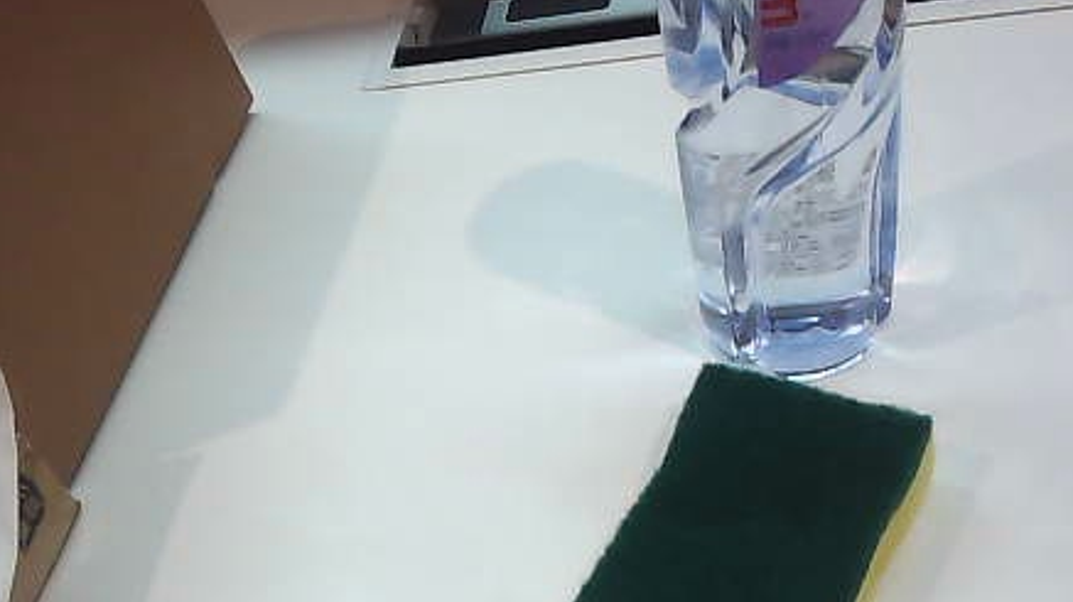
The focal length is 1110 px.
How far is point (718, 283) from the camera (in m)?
0.361
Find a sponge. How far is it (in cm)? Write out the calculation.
Pixel: (757, 549)
Edges: (640, 497), (870, 596)
Span in pixels = √((870 − 640)² + (596 − 497)²) = 250 px
Actual span ≈ 6.7 cm
Depth = focal length × actual span / span in pixels = 1110 × 6.7 / 250 = 29.7 cm
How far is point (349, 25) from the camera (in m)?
0.588
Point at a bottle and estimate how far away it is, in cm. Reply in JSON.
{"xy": [784, 82], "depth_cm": 28.2}
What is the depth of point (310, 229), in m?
0.494
